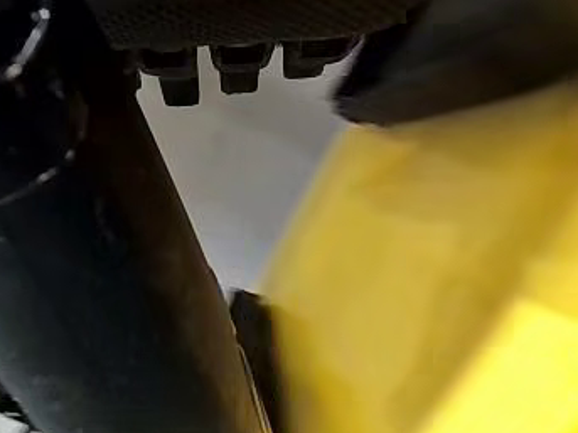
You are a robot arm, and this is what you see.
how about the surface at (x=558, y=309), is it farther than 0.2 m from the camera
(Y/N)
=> N
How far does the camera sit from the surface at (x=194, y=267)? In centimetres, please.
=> 6.7 cm
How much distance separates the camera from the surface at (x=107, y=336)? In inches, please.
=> 2.3 in
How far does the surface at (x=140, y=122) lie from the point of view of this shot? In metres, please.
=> 0.058 m
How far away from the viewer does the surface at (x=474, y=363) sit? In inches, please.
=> 6.4 in
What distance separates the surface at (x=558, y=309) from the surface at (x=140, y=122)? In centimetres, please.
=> 13.5 cm
